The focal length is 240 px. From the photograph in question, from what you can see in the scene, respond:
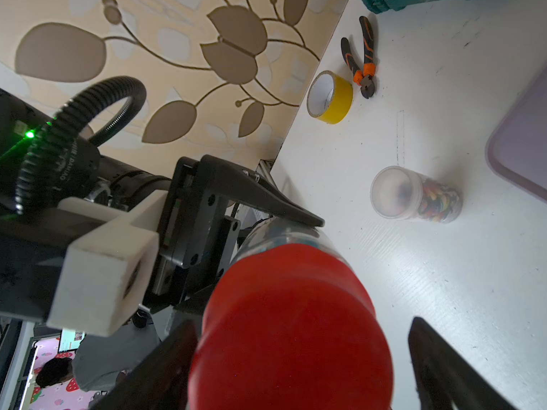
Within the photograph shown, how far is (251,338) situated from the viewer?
6.8cm

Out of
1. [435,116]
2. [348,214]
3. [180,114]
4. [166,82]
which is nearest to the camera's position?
[435,116]

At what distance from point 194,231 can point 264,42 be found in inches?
22.32

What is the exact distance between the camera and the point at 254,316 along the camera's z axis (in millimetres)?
69

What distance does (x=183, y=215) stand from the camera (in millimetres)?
161

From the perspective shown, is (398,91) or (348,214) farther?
(348,214)

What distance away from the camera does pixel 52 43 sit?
1.593 ft

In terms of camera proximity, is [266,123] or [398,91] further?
[266,123]

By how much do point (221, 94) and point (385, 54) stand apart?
0.397m

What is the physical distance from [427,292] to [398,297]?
4.6 centimetres

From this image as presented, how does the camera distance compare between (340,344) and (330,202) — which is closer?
(340,344)

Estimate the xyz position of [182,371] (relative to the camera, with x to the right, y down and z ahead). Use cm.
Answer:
(-3.1, 5.5, 9.0)

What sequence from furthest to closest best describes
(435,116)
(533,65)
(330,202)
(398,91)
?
(330,202) → (398,91) → (435,116) → (533,65)

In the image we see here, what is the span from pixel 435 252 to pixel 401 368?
0.168 metres

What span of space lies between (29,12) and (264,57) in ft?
1.411

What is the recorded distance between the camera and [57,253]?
8.4 cm

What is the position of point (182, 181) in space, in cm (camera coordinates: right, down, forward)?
(-5.9, -1.5, 16.7)

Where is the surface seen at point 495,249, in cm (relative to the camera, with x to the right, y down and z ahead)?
(25.6, 4.8, 25.6)

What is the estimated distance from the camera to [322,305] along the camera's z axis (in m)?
0.069

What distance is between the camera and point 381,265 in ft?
1.249

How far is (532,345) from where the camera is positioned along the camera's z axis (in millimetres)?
226

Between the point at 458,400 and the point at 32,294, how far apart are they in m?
0.131

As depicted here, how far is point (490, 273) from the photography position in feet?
0.846
